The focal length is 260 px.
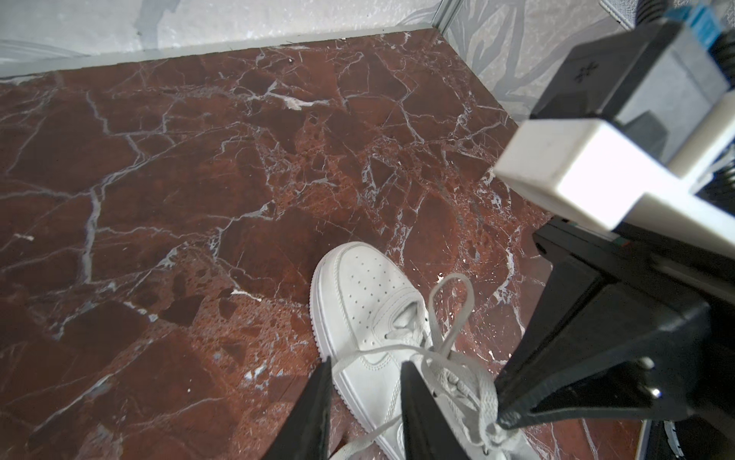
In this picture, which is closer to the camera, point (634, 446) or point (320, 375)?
point (320, 375)

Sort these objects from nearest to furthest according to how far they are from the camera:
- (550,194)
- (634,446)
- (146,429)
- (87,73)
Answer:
(550,194), (146,429), (87,73), (634,446)

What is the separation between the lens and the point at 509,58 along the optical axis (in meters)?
0.580

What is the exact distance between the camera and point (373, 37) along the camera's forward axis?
49.0cm

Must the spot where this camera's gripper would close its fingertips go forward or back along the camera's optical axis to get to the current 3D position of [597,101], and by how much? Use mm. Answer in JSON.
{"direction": "back", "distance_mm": 25}

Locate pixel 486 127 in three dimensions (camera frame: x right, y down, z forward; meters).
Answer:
(0.236, -0.184, 0.506)

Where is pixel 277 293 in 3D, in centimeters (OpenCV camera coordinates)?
(-8.7, 5.9, 25.3)

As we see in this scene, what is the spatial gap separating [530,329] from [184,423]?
0.245m

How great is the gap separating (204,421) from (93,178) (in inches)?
8.76

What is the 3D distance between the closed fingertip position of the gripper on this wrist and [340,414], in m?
0.173

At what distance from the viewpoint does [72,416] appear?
0.577 feet

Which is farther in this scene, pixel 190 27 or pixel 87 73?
pixel 190 27

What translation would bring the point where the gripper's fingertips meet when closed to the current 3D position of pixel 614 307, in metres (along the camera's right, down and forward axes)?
(0.100, -0.021, 0.009)

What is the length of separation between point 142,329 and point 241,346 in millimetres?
76

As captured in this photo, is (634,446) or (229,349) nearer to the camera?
(229,349)

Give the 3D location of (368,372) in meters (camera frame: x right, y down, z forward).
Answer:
(0.002, 0.109, 0.211)

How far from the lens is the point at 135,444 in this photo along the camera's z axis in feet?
0.593

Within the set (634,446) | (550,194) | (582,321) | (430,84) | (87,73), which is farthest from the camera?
(430,84)

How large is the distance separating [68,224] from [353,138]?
0.299 meters

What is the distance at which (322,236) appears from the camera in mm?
293

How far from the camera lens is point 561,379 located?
11.0cm

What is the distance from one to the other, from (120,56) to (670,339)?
50.0cm

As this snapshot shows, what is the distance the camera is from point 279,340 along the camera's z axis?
0.237m

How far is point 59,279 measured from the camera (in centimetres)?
20.0

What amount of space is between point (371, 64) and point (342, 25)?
0.101m

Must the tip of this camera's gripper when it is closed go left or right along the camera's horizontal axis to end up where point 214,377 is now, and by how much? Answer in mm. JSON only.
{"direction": "left", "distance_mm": 123}

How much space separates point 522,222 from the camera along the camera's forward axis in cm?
43.1
